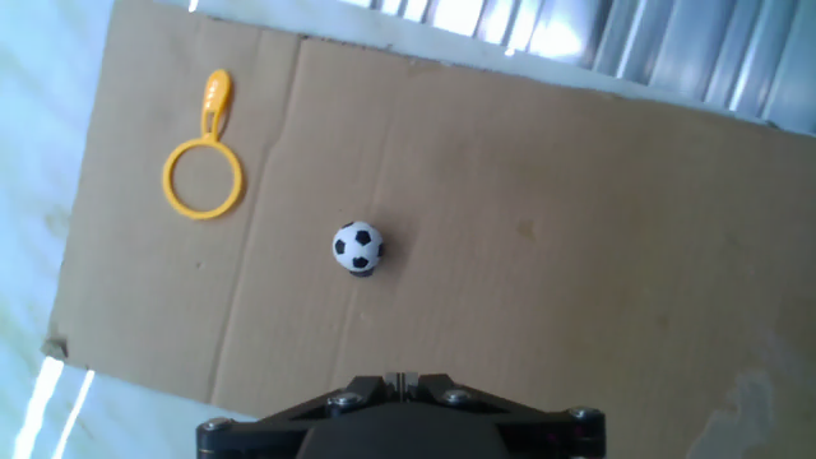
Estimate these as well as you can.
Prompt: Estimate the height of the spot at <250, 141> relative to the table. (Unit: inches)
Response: 0.0 inches

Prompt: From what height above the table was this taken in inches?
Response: 16.3 inches

